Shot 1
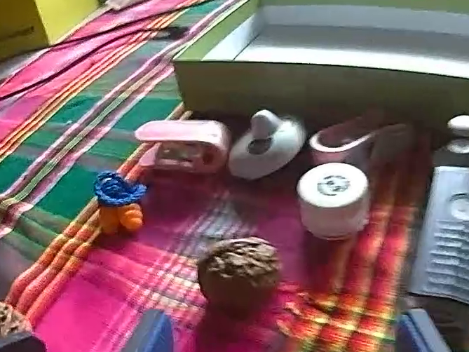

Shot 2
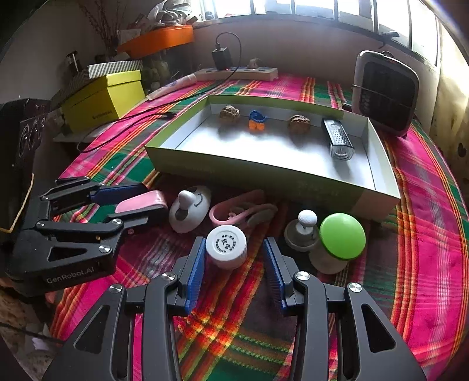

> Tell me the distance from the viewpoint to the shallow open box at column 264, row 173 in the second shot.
0.133 meters.
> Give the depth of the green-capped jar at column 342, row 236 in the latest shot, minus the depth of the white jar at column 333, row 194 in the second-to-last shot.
-0.070 meters.
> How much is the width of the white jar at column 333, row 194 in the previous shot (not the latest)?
0.028 meters.
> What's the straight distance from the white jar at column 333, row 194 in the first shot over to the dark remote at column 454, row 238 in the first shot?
0.050 meters.
